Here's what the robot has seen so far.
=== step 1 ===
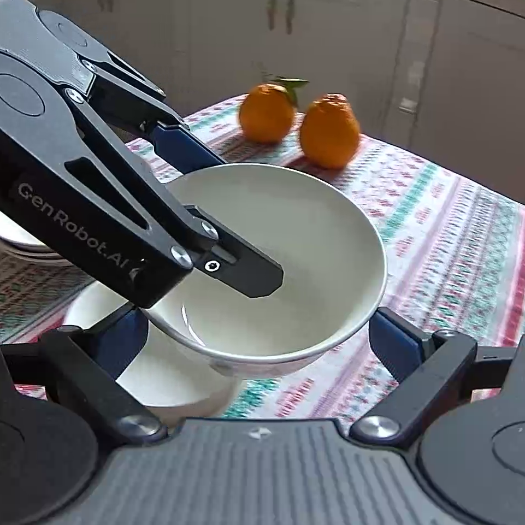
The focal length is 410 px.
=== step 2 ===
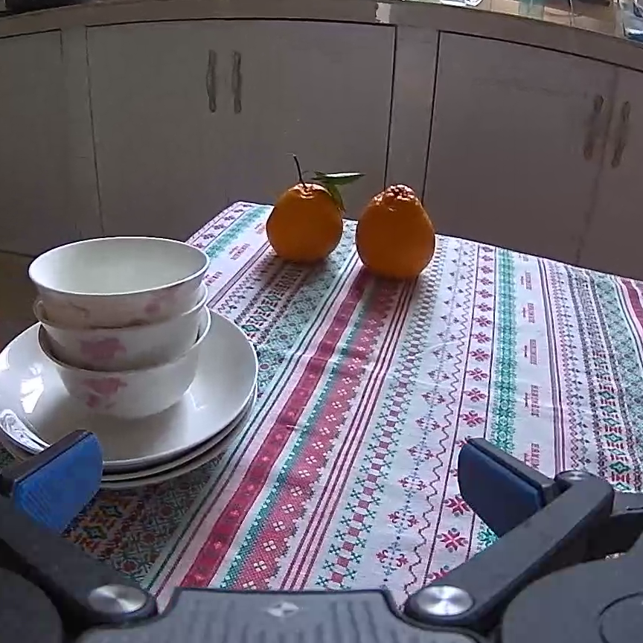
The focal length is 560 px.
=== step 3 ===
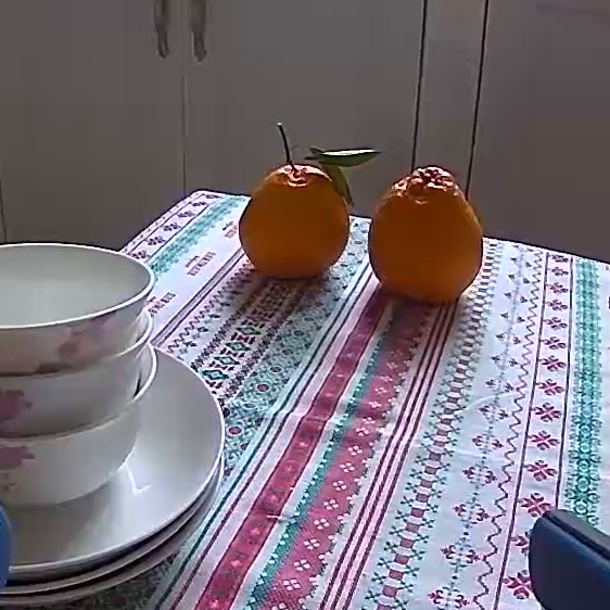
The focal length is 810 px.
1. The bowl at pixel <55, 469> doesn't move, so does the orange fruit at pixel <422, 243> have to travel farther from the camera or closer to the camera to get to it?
Closer.
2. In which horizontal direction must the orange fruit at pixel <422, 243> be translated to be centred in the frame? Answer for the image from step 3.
Left.
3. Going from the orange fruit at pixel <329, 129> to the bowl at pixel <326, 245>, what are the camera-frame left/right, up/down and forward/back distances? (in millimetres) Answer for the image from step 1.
53 mm left, 116 mm down, 296 mm back.
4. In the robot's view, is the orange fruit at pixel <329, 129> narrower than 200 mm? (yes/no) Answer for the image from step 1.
Yes.
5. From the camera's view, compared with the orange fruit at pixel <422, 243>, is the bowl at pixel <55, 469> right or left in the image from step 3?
Left.
